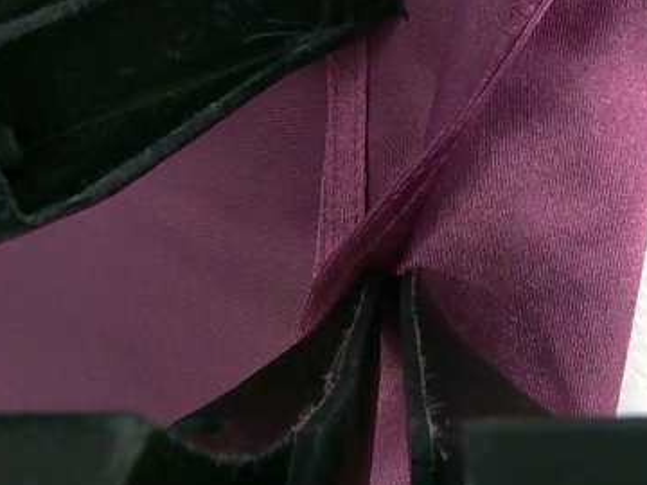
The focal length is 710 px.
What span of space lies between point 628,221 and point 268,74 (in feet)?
0.221

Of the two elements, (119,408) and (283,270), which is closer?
(283,270)

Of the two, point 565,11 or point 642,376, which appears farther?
point 642,376

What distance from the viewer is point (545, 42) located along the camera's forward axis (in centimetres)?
11.6

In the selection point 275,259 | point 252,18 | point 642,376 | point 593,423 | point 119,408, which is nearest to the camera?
point 593,423

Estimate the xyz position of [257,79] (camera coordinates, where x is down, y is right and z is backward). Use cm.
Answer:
(-2.6, -1.0, -11.2)

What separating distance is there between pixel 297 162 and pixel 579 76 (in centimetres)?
6.1

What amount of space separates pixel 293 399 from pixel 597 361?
0.229ft

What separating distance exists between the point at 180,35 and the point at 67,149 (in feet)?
0.073

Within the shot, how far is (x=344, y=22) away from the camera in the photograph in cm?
12.3

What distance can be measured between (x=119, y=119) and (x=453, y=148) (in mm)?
58

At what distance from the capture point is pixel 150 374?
0.185 metres

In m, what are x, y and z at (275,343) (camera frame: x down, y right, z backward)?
(0.023, -0.010, -0.166)

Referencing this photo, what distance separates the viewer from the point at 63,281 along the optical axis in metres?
0.186

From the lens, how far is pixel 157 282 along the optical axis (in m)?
0.176

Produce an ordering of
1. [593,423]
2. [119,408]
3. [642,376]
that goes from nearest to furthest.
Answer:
[593,423] < [642,376] < [119,408]

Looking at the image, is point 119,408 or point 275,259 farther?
point 119,408

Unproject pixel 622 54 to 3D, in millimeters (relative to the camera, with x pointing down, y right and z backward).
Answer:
(-32, 51, -114)

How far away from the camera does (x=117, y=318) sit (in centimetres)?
18.4

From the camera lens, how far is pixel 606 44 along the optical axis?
114 millimetres

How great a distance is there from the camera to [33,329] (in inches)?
7.64

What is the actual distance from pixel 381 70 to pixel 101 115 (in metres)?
0.059

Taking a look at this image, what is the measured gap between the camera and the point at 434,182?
0.130m
